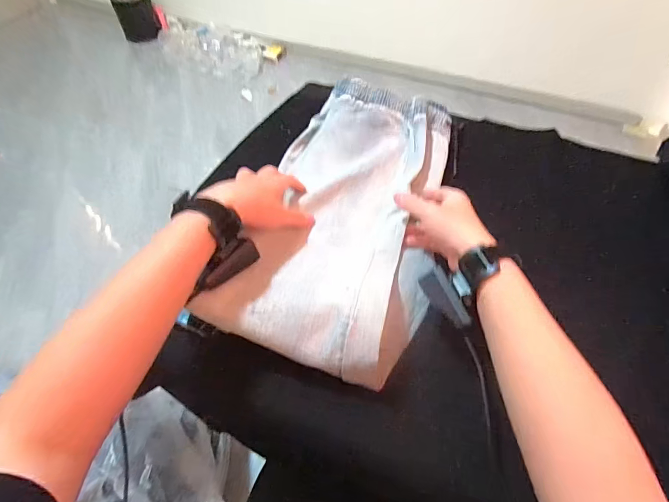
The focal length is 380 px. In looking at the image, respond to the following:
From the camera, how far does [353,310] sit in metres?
0.38

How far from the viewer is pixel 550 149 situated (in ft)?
2.22

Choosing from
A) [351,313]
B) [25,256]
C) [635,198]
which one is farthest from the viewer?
[25,256]

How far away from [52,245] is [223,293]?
1.52 meters

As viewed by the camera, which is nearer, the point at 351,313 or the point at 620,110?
the point at 351,313

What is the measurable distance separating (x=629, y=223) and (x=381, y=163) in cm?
41.7

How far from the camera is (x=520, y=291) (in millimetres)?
351

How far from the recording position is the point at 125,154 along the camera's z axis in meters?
1.85

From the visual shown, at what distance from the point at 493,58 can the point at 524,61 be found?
0.545 ft

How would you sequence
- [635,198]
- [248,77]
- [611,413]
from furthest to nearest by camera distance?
[248,77]
[635,198]
[611,413]

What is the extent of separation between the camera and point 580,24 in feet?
6.16

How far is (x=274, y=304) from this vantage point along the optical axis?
39.9cm

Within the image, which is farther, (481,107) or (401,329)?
(481,107)

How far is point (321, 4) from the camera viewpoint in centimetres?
247.1

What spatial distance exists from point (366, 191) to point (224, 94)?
1.89m

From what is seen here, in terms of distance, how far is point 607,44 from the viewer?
1.79 metres

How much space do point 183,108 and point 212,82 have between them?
0.25 m

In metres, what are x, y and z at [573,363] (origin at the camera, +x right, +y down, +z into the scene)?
(0.199, 0.094, 0.311)

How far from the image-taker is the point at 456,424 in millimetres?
410

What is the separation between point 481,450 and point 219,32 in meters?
2.57

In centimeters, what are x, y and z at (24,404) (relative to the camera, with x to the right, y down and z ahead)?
(-21.0, 10.4, 26.5)

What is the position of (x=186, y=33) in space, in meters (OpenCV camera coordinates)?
(-0.918, -1.351, 2.424)

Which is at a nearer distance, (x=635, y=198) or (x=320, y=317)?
(x=320, y=317)
